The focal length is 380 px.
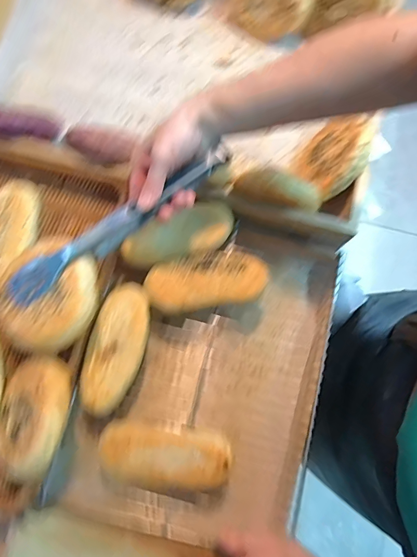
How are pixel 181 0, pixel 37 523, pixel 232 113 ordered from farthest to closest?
1. pixel 181 0
2. pixel 37 523
3. pixel 232 113

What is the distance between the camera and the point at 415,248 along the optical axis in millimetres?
1416

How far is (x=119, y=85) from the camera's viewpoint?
62.7cm

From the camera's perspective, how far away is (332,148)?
1.638 feet

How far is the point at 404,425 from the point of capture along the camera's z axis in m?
0.32

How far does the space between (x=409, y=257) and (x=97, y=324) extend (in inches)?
51.79

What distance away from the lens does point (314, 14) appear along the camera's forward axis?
0.58 m

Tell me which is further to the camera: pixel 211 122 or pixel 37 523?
pixel 37 523

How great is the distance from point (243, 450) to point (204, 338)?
152 mm

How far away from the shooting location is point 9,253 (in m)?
0.47

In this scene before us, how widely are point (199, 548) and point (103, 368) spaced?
0.24 metres

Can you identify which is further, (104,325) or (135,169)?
(104,325)

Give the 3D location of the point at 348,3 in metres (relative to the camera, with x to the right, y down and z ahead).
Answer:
(0.207, -0.407, 0.569)

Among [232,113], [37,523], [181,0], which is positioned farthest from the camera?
[181,0]

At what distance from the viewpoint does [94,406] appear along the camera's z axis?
45.0 centimetres

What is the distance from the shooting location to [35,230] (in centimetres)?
48.2

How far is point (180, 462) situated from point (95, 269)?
23.4cm

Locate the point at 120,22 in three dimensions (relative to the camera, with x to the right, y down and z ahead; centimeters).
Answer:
(-14.3, -41.6, 62.6)

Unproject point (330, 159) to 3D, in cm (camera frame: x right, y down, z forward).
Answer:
(16.4, -16.0, 51.6)

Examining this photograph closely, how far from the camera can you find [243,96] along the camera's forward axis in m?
0.37

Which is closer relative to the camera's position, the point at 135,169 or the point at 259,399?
the point at 135,169

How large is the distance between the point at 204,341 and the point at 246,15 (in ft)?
1.71

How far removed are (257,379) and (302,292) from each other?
132mm
